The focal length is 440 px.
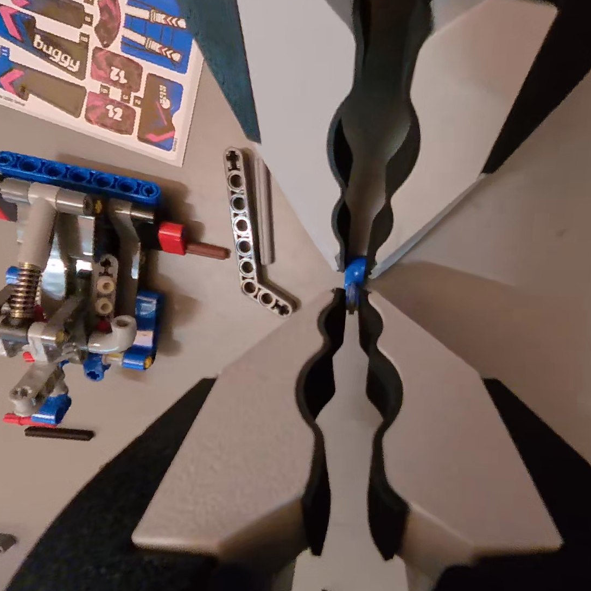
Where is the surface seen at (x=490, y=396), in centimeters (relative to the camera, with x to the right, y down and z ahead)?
(4.2, 2.1, 8.6)

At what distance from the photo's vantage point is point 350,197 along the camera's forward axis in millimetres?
174

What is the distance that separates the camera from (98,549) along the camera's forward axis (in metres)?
0.06

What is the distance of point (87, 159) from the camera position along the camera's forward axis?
0.19 metres

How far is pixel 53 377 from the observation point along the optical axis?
16.5 centimetres

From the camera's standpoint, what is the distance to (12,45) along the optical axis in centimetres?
18.7

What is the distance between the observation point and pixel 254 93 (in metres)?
0.11

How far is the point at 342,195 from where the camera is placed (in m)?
0.13

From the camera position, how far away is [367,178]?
0.561 feet

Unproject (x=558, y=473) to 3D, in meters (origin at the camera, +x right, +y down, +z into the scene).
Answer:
(0.045, 0.031, 0.067)

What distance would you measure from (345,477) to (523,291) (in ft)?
0.38

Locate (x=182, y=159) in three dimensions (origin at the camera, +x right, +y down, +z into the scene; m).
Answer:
(-0.042, -0.051, 0.183)

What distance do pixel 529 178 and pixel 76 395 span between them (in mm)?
217

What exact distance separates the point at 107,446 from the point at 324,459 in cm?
17.7

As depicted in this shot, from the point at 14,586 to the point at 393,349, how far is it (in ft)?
0.26

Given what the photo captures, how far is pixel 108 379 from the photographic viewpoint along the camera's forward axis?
210 mm
